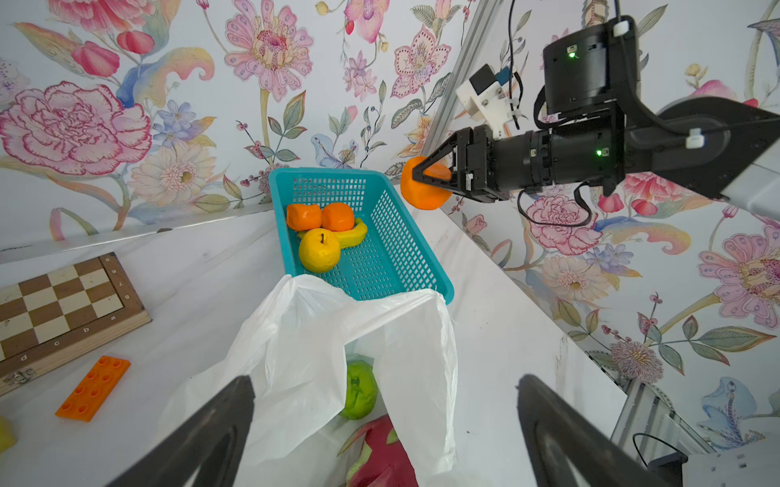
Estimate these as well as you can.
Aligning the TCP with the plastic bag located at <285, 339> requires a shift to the left.
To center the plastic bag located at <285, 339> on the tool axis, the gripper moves 0.09 metres left and 0.11 metres down.
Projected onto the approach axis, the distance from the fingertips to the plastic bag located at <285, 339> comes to 0.13 metres.
